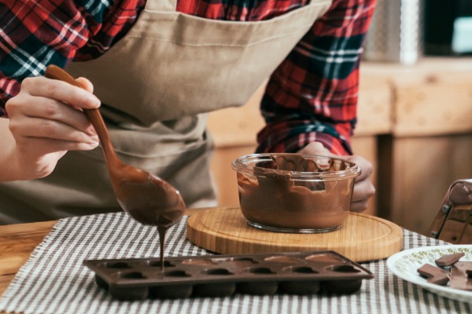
The span of the silicone chocolate mold tray along its longest direction is 208 mm.
In camera coordinates, the melted chocolate in bowl near [295, 191] has a depth of 1147 mm.
The longest side of the glass bowl rim is approximately 112 mm.
